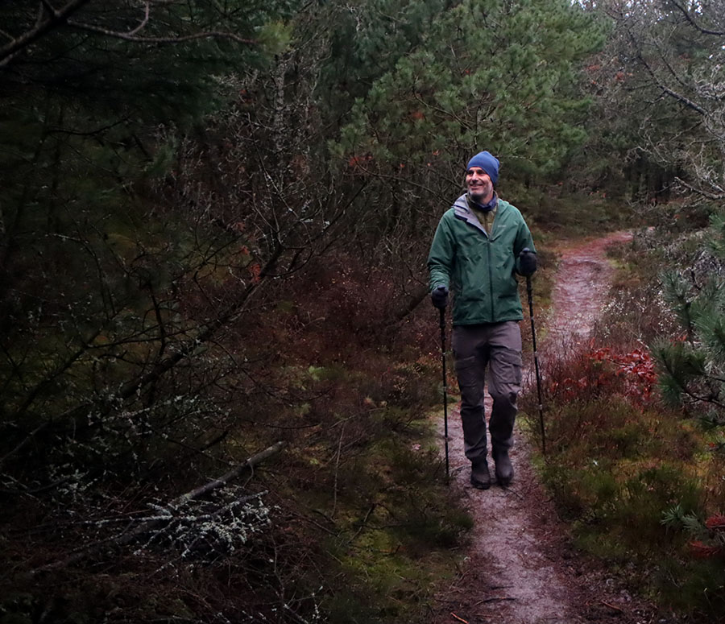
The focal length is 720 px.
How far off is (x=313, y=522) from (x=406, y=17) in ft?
36.5

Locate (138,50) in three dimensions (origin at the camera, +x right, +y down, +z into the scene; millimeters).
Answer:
(-1199, -1404, 3859)

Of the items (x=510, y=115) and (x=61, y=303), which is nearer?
(x=61, y=303)

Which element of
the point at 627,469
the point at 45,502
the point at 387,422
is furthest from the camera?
the point at 387,422

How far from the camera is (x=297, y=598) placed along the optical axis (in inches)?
139

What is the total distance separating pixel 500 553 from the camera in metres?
4.77

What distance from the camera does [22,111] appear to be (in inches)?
146

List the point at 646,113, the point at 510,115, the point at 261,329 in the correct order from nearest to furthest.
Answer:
the point at 261,329 → the point at 510,115 → the point at 646,113

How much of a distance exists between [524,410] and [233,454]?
371 centimetres

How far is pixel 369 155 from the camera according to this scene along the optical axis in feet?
38.4

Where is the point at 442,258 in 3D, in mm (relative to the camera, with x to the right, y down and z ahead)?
(613, -413, 5500)

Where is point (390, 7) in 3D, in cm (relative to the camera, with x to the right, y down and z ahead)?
(51, -553, 1308)

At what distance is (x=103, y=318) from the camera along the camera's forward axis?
3660mm

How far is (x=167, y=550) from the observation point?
10.8ft

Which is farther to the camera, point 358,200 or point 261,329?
point 358,200

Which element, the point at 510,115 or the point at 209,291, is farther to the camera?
the point at 510,115

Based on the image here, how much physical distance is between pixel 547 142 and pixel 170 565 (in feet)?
32.1

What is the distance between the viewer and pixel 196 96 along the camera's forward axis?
4.19 metres

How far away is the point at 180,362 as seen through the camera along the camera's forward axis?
4.36 m

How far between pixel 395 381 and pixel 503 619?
4.07 meters

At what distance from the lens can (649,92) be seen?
68.8 ft

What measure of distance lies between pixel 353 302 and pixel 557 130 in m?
6.19

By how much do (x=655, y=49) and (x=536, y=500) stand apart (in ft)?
48.5
